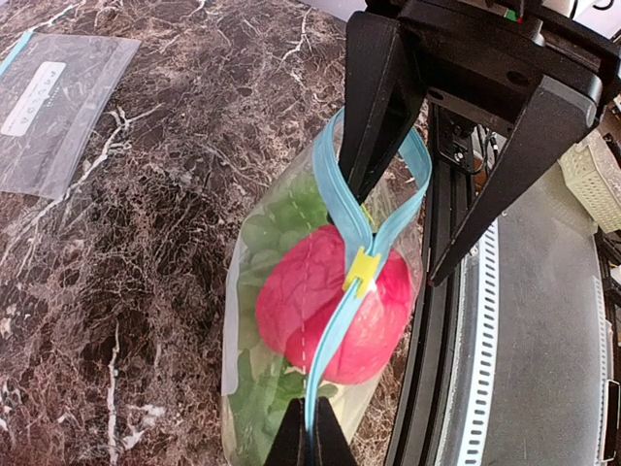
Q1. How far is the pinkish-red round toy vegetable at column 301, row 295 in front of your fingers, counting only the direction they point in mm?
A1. 37 mm or so.

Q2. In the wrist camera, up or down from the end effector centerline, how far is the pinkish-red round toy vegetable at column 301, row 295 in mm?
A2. Nudge it 19 mm up.

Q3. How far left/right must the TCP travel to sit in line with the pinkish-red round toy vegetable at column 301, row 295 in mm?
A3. Should be 3 mm to the left.

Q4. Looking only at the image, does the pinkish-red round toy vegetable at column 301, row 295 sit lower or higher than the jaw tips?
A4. The pinkish-red round toy vegetable at column 301, row 295 is higher in the image.

